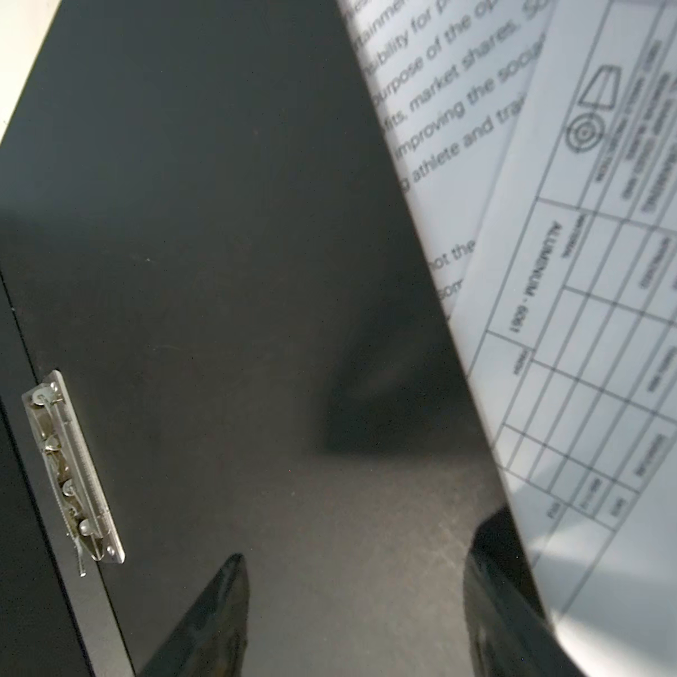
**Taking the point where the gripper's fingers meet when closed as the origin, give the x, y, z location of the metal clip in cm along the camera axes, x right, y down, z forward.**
[-14.8, -1.2, 10.0]

